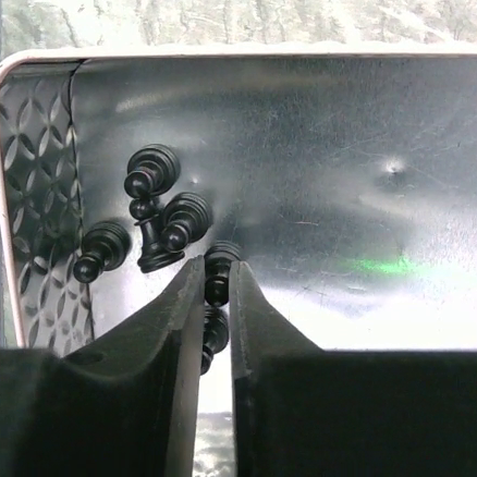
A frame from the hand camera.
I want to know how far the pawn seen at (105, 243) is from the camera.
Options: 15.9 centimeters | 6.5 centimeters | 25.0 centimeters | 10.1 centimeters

15.9 centimeters

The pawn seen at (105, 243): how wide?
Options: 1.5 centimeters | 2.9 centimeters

1.5 centimeters

